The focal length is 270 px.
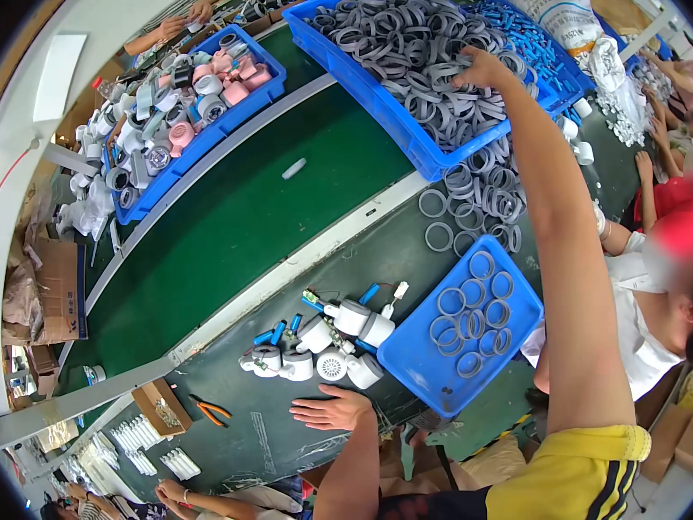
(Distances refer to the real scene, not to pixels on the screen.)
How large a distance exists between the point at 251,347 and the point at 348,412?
24.7 centimetres

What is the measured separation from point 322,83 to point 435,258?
1.632 ft

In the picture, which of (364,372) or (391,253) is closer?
(364,372)

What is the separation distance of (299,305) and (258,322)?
0.317 feet

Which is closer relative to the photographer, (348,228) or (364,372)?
(364,372)

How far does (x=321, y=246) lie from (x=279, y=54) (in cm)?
60.8

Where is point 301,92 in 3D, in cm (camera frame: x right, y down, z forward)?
(-11.3, -40.8, 55.2)

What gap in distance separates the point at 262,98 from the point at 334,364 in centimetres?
60.3

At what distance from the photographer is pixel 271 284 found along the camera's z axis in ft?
1.769

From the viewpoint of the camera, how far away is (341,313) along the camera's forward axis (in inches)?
19.10

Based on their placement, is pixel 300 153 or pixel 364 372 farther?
pixel 300 153

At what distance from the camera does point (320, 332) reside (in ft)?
1.576

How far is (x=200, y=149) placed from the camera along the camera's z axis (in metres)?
0.538

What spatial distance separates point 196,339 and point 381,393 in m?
0.447

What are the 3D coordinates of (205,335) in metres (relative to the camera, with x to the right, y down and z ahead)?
(-0.332, 0.176, 0.546)

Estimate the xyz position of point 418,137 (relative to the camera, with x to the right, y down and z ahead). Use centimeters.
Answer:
(12.5, -21.7, 42.4)

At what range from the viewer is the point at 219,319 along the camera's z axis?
0.549 meters

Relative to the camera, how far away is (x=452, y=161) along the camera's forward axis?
1.372ft

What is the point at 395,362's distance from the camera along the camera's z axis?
1.570 feet

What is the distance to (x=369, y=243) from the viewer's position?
1.750ft

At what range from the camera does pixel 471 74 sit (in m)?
0.323
